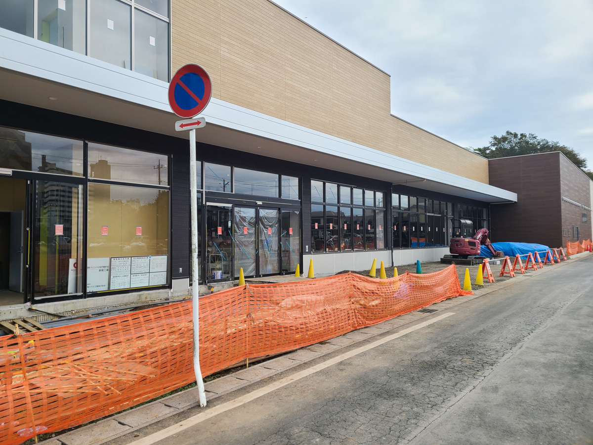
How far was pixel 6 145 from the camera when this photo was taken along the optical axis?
8188 millimetres

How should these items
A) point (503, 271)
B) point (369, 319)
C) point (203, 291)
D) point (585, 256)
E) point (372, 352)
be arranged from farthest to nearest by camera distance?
1. point (585, 256)
2. point (503, 271)
3. point (203, 291)
4. point (369, 319)
5. point (372, 352)

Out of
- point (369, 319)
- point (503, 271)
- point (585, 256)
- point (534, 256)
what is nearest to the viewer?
point (369, 319)

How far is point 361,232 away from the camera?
1930cm

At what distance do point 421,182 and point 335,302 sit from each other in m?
16.4

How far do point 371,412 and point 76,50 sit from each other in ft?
31.2

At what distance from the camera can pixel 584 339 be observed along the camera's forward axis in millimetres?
6664

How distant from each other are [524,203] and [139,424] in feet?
126

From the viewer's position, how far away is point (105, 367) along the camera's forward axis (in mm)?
4008

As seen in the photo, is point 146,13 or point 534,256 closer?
point 146,13

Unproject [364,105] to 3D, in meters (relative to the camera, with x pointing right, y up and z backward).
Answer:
(3.28, 5.64, -18.97)

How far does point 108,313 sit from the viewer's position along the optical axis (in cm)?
771

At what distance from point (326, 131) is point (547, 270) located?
12889 millimetres

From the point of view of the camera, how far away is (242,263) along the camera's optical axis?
43.4 ft

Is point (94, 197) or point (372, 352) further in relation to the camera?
point (94, 197)

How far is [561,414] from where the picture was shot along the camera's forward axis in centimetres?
393

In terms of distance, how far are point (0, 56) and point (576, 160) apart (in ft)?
289

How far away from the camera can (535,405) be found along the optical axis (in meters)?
4.13

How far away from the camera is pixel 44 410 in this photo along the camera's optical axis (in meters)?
3.51

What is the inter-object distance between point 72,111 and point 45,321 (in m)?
4.79

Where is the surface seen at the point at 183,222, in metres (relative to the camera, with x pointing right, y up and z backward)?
(-3.26, 0.01, -11.34)

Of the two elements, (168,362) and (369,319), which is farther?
(369,319)

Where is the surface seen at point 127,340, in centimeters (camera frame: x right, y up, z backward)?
(-185, -129, -430)
